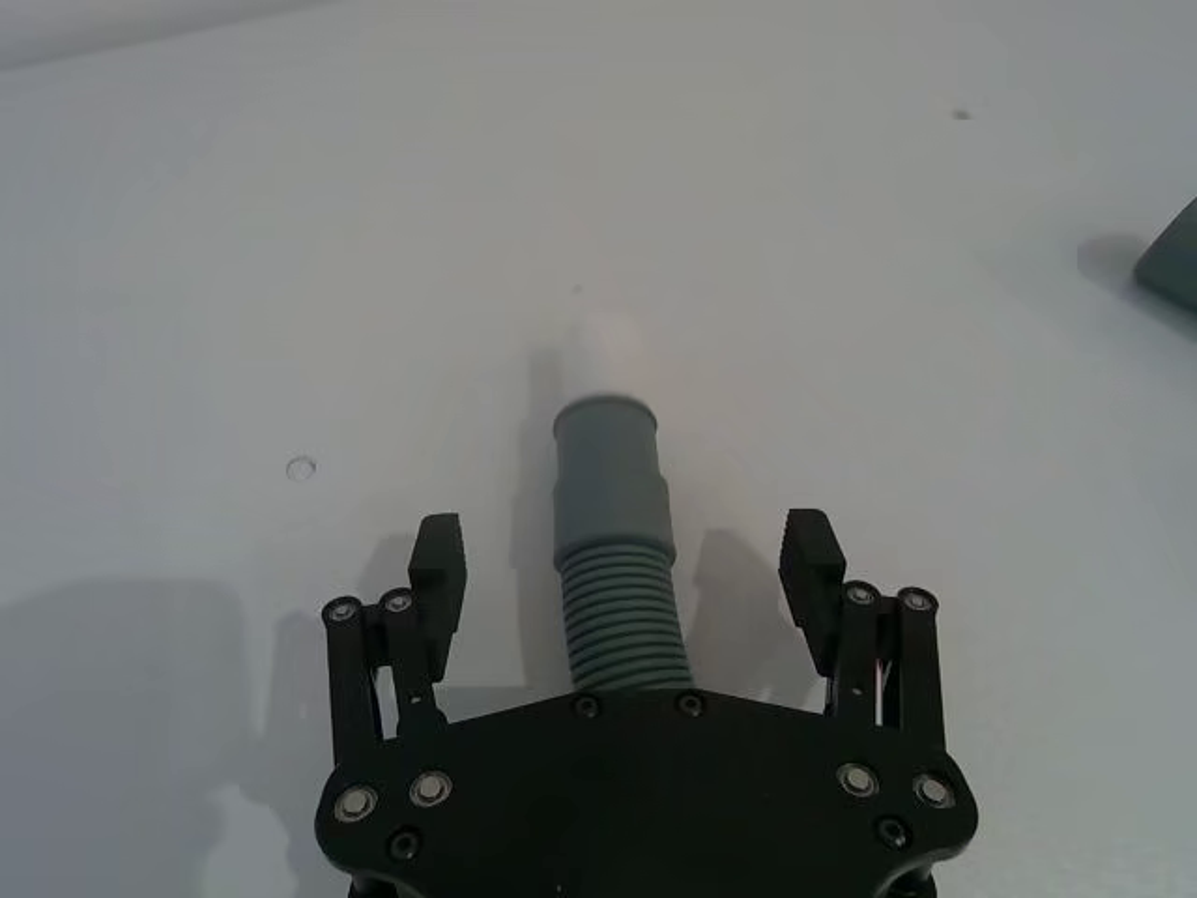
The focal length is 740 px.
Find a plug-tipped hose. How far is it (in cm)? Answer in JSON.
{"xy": [620, 597], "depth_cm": 15.3}
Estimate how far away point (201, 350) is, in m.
0.216
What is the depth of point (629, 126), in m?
0.259
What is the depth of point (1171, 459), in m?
0.195
